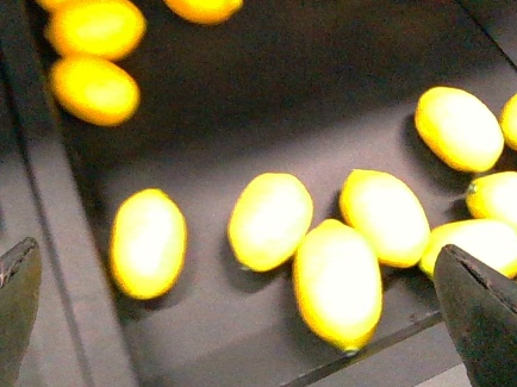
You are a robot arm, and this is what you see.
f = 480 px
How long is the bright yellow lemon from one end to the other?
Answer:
0.088 meters
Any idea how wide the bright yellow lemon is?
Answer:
0.059 meters
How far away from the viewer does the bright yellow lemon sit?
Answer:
0.305 meters
